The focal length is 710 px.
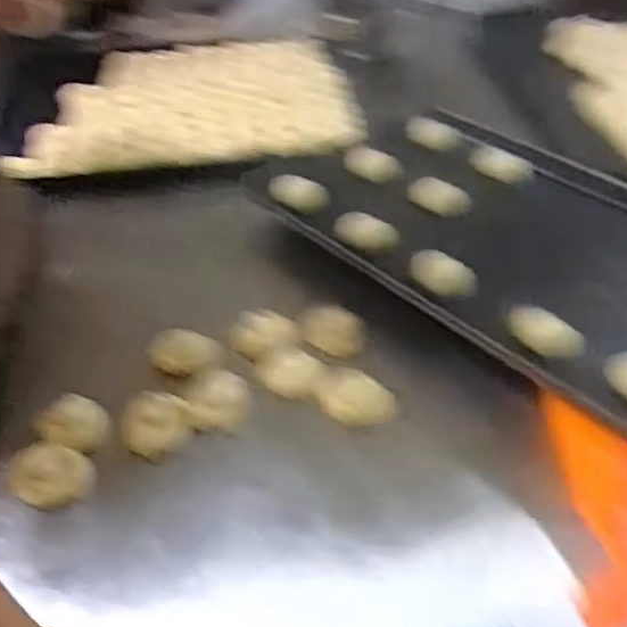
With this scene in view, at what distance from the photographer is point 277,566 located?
2.140ft

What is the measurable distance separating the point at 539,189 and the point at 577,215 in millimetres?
62

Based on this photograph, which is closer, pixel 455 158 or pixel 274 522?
pixel 274 522

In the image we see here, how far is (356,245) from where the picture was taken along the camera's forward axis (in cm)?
85.3

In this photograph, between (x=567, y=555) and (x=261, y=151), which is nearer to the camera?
(x=567, y=555)

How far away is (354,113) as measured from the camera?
105.9cm

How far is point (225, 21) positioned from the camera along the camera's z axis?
1268mm

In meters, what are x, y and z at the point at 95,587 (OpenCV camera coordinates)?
(-0.192, 0.241, 0.628)

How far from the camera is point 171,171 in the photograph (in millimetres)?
980

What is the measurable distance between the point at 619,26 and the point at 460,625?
1.082 meters

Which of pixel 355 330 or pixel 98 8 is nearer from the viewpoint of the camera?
pixel 355 330

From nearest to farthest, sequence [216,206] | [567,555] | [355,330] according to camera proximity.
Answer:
[567,555] < [355,330] < [216,206]

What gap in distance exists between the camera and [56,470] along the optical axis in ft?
2.135

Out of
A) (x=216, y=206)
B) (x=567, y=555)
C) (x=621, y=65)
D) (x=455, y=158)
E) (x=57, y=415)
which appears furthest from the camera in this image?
(x=621, y=65)

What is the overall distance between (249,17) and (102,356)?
68.1 cm

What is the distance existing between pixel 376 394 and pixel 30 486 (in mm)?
336

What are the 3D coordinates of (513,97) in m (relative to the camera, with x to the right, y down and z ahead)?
(0.343, -0.370, 1.202)

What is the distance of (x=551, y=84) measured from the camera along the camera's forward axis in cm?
119.2

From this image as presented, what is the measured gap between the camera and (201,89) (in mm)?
1111

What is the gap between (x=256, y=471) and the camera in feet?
2.240

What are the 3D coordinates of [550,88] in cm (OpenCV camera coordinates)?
(40.0, -38.1, 118.8)

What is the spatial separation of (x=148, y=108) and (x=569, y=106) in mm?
680

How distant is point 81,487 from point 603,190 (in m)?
0.753
